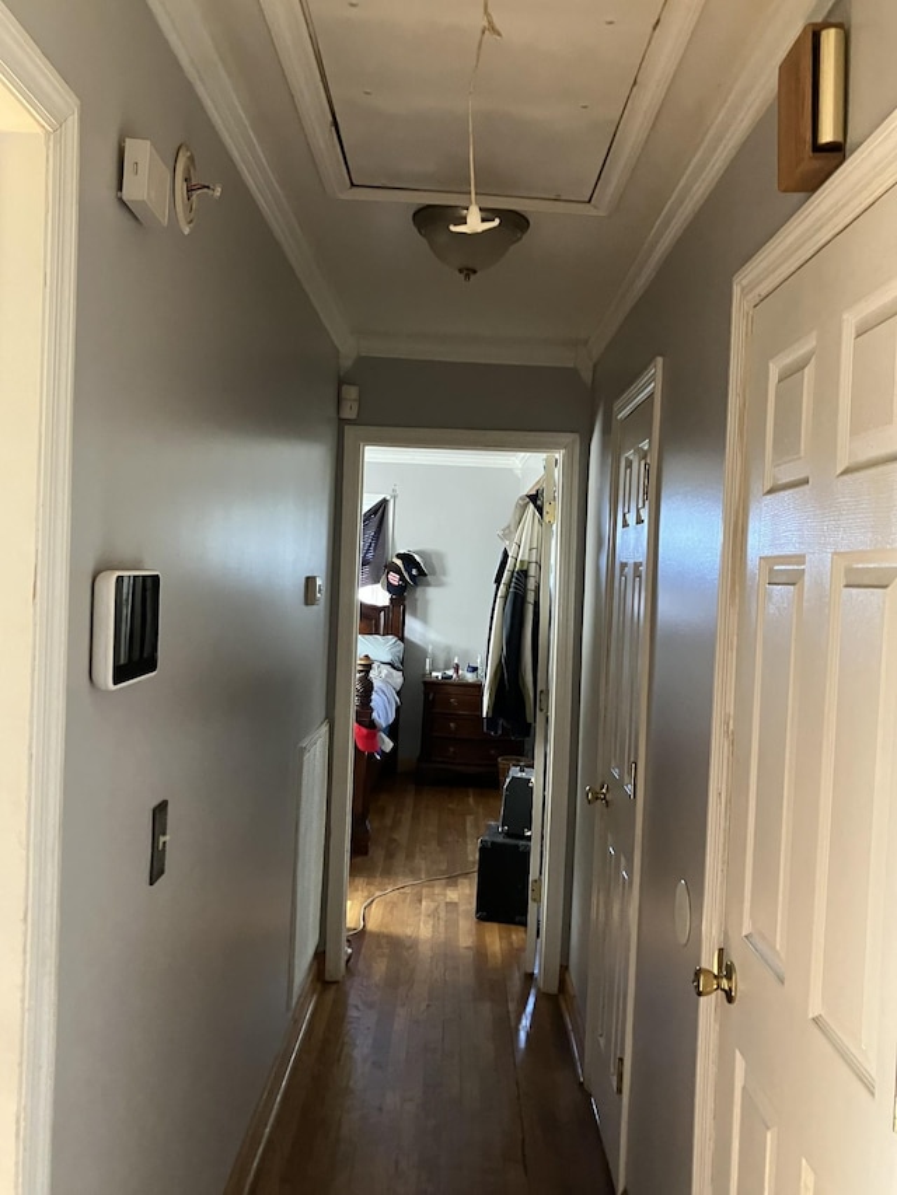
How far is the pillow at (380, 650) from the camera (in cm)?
629.7
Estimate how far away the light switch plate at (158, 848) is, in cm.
140.2
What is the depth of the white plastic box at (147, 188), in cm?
114.6
